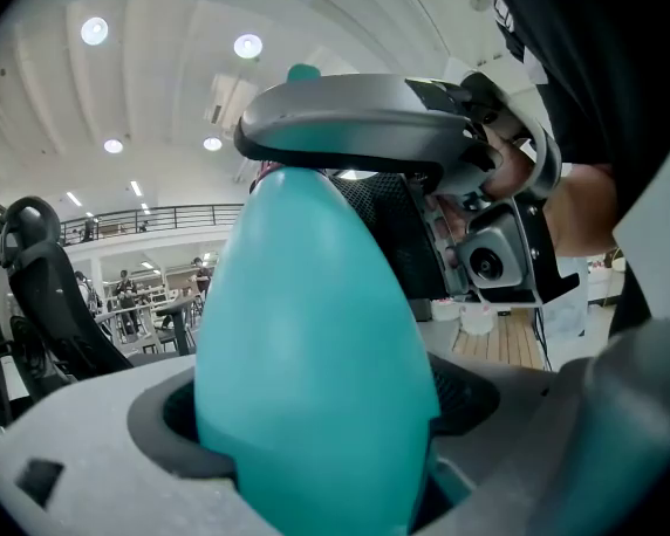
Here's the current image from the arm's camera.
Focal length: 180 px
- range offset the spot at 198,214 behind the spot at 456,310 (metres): 3.1
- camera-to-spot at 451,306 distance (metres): 1.5
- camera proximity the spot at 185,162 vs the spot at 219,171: spot at 185,162
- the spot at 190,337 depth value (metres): 1.9
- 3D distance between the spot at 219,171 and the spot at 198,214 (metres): 1.7
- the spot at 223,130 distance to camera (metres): 3.7
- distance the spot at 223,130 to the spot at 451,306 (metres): 6.5
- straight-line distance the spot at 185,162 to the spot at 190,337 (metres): 5.6
